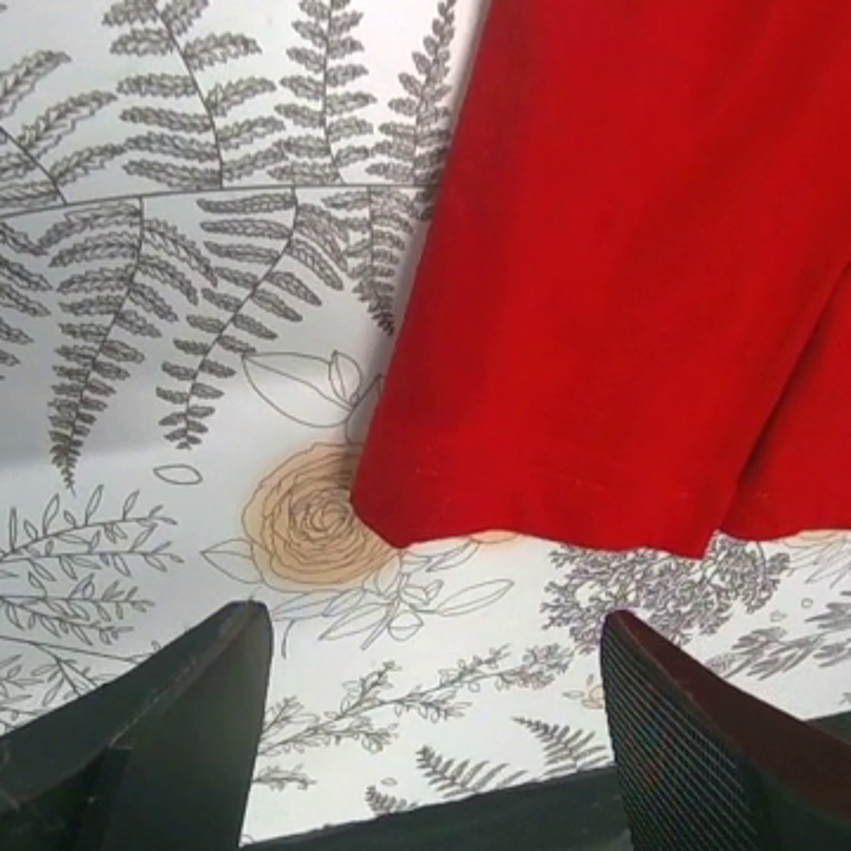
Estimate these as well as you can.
> is the fern-printed table cover near (62,213) within 20 cm of the gripper fingertips, measured straight-line?
Yes.
> Which side of the red cloth near (819,230) are the gripper jaws on in the image, right or left?
Left.
